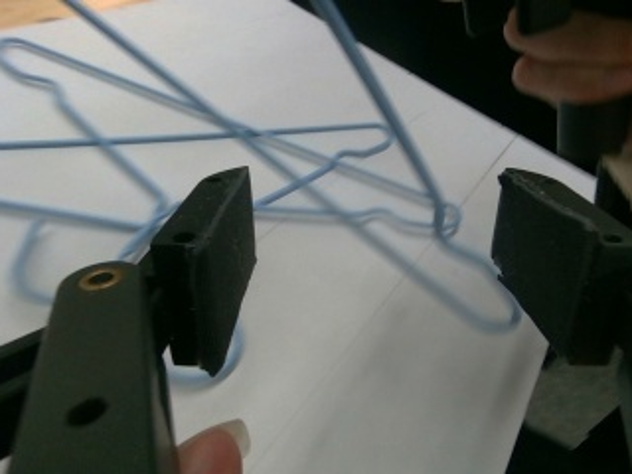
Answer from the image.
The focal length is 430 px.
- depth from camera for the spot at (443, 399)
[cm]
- 24.9 cm.
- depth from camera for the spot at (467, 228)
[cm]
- 35.1 cm.
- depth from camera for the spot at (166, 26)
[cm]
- 44.6 cm.
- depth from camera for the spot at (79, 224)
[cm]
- 27.4 cm.
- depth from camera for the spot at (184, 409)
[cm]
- 21.7 cm.
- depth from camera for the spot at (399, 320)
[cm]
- 27.8 cm.
